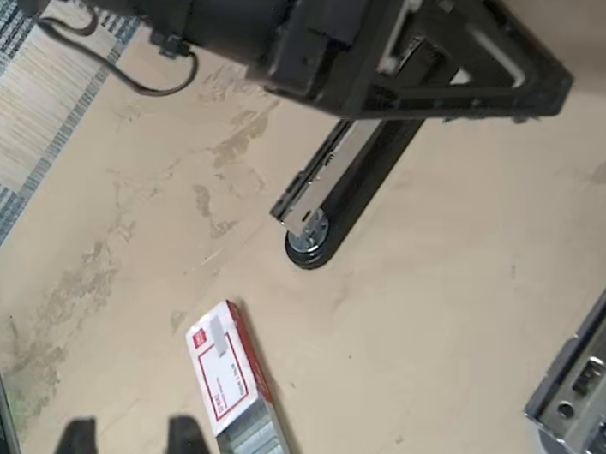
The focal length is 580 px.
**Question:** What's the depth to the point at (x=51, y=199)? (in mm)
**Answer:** 655

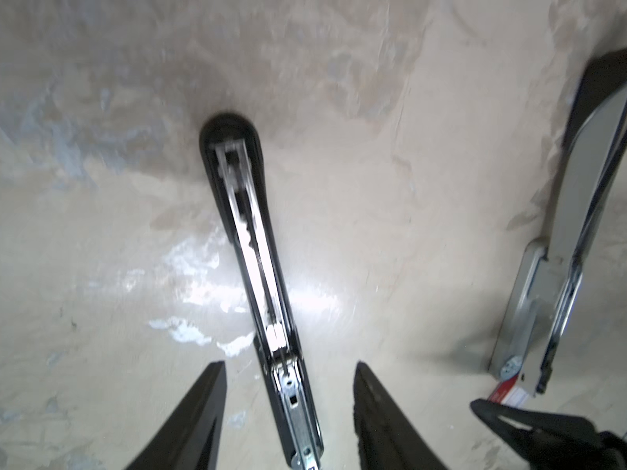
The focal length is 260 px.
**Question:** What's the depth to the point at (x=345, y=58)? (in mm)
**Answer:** 144

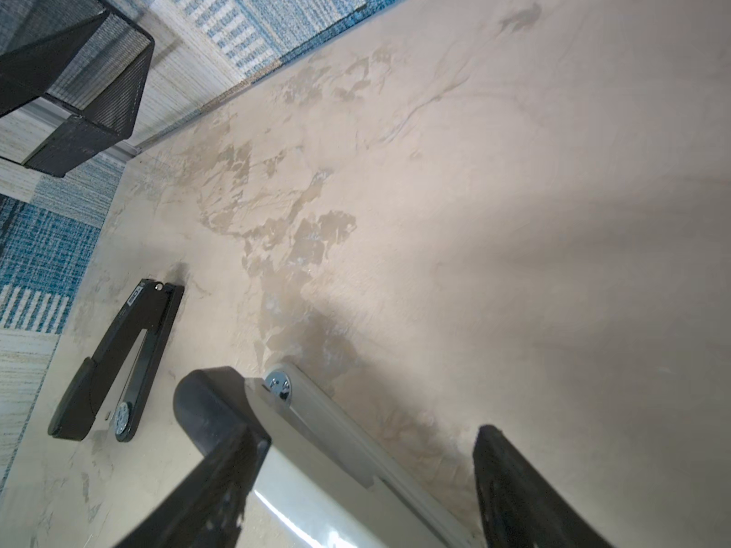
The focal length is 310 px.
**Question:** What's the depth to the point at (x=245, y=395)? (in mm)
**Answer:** 152

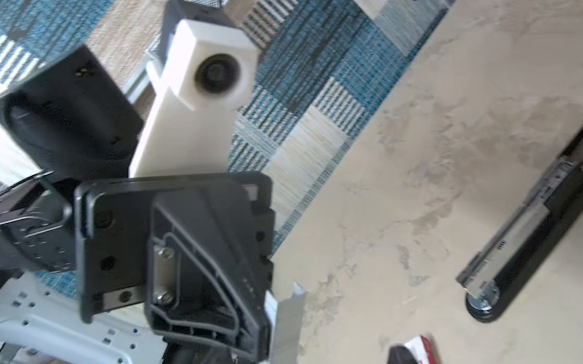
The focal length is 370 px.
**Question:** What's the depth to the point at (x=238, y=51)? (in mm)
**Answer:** 158

